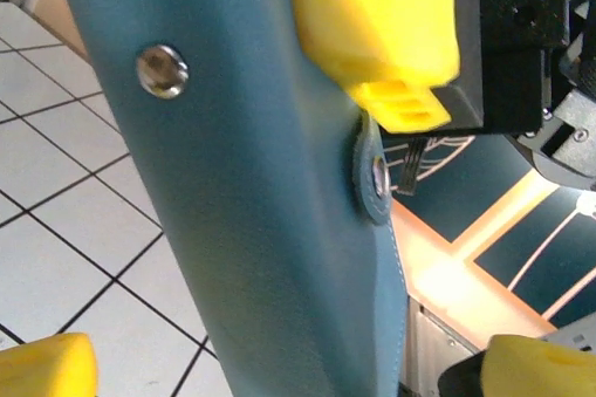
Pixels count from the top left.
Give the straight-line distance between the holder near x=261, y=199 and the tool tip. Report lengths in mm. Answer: Estimated at 41 millimeters.
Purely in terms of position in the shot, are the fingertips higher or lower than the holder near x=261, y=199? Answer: In the shot, the fingertips appear lower than the holder near x=261, y=199.
